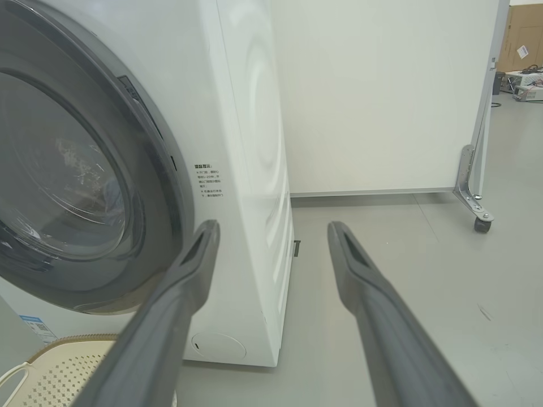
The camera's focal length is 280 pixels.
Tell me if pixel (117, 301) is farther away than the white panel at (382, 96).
No
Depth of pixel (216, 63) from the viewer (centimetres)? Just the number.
27.1
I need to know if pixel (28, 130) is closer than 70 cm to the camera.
Yes
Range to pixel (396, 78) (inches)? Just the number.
30.6
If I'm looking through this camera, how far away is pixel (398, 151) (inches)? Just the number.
34.9
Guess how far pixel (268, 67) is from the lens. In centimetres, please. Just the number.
51.7
